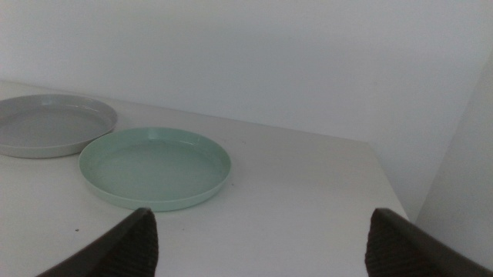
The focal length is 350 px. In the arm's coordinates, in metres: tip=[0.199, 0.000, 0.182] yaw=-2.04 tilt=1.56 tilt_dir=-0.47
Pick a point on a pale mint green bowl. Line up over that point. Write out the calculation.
Pale mint green bowl: at (158, 168)
Where the gripper would land: below the picture
Gap right in the picture ≈ -0.106 m
Gap up in the picture ≈ 0.311 m
Picture right, in the arm's axes = (cos(yaw), sin(yaw)) = (cos(-2.04), sin(-2.04)) = (-0.452, -0.892)
Picture up, in the arm's axes = (-sin(yaw), cos(yaw)) = (0.892, -0.452)
Move = gap right × picture right + gap up × picture up = -0.106 × (-0.452, -0.892) + 0.311 × (0.892, -0.452) = (0.325, -0.046) m
Goal = tip + move = (0.199, 0.000) + (0.325, -0.046) = (0.524, -0.046) m
Length of the move = √(0.325² + (-0.046)²) = 0.328 m
Lined up before the move (within 0.02 m)? 0.328 ≥ 0.02, so no
